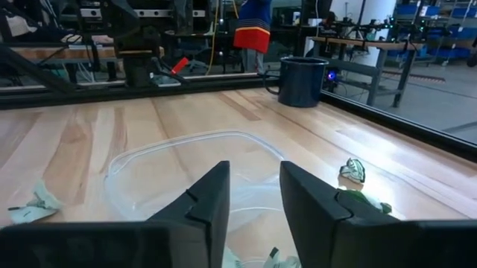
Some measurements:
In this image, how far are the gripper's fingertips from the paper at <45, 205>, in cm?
The straight-line distance between the gripper tips and the paper at <45, 205> is 19.7cm.
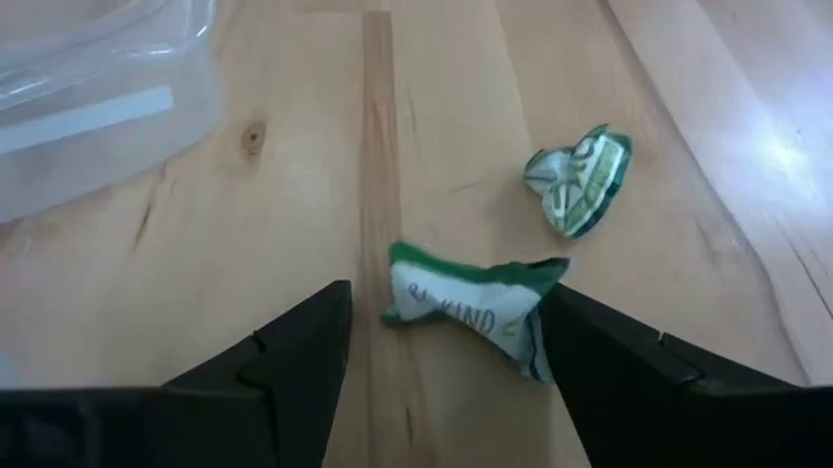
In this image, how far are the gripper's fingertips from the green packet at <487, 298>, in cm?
The straight-line distance between the gripper tips and the green packet at <487, 298> is 1.0cm.
